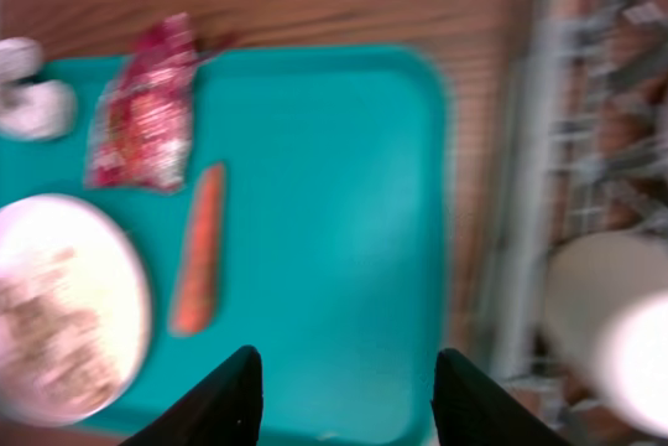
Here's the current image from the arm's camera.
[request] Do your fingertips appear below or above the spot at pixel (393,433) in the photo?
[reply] above
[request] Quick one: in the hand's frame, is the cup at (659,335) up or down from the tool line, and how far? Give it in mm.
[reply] down by 26 mm
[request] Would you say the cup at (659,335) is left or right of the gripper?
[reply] right
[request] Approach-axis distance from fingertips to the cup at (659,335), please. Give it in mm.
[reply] 42 mm
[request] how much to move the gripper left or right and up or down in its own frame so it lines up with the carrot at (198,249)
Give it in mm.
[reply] left by 112 mm, then down by 72 mm
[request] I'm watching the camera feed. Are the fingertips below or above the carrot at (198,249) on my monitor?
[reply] below
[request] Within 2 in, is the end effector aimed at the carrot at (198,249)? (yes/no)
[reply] no
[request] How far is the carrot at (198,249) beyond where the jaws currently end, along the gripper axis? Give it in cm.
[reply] 19.1 cm
